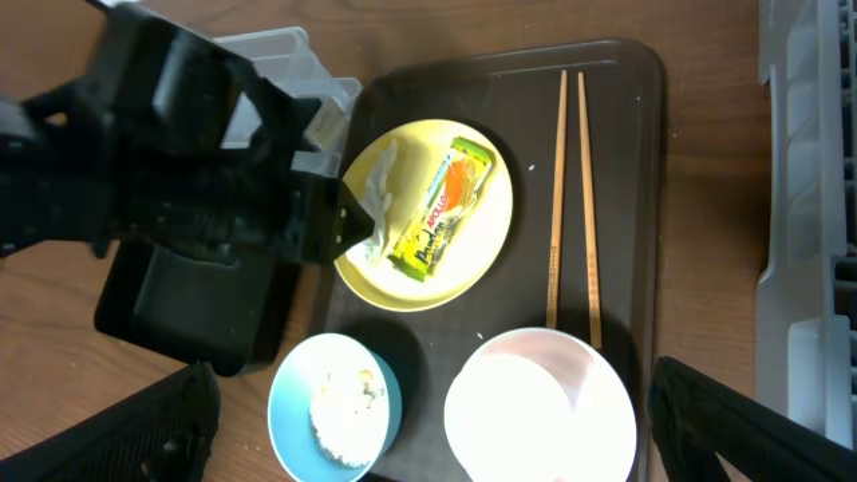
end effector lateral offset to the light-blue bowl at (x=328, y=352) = Left 0.09 metres
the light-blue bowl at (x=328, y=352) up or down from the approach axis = Down
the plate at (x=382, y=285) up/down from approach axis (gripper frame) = Down 0.14 metres
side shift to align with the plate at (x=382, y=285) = Left 0.04 metres
